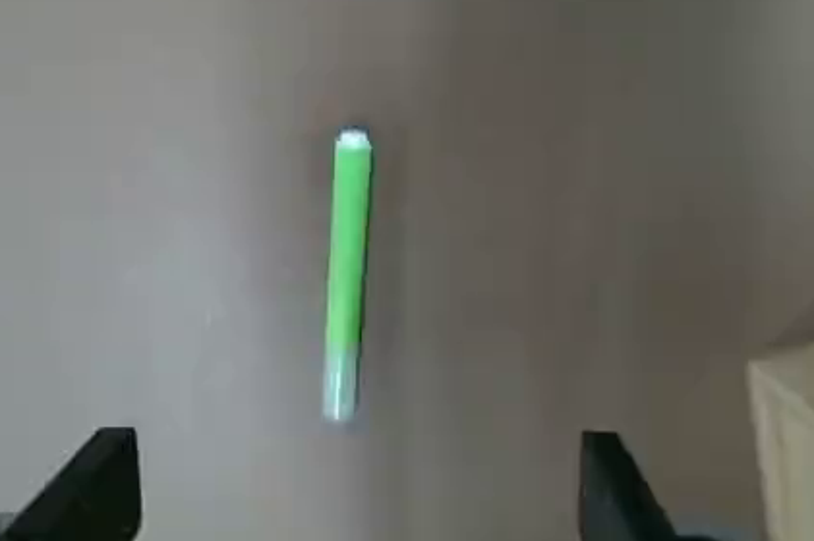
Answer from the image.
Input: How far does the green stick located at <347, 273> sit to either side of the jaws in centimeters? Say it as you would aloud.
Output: left two centimetres
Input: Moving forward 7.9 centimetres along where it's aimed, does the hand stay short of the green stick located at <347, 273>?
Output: yes
